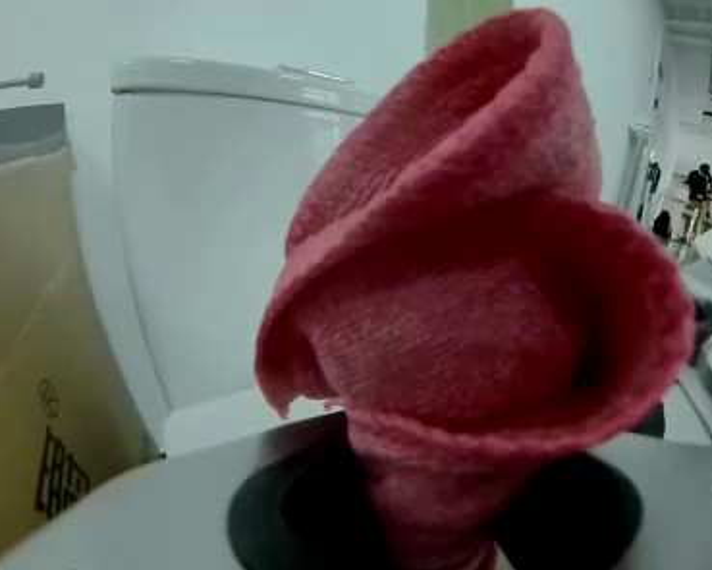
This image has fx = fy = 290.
**Question:** Does the spot at (203, 313) lie farther from the camera than the spot at (188, 159)? Answer in JSON.
**Answer:** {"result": true}

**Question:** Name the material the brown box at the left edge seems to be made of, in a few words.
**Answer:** Brown cardboard

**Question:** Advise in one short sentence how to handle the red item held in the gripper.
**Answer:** Grip it firmly by a bunched part so the soft fabric doesn't slip out.

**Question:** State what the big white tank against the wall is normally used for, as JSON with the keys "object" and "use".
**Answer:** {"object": "toilet cistern", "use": "holding water for flushing the toilet"}

**Question:** The white toilet cistern at (217, 215) — depth, in centimetres? Answer in JSON.
**Answer:** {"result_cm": 24.6}

**Question:** Out of the spot at (286, 136) and the spot at (629, 142), which one is the farther away? Answer in JSON.
**Answer:** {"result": "spot at (629, 142)"}

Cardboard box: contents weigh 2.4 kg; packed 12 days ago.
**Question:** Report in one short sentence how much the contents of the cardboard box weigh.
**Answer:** The contents of the cardboard box weigh 2.4 kg.

